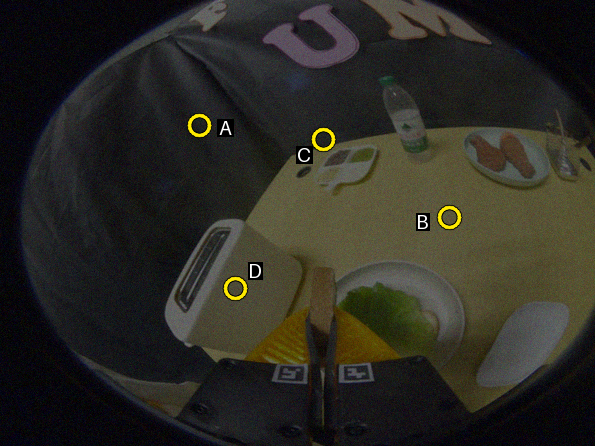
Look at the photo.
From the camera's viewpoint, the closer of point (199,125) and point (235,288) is point (235,288).
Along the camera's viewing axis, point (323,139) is 744 mm out.
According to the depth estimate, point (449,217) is 260 mm from the camera.
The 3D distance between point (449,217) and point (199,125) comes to 883 mm.
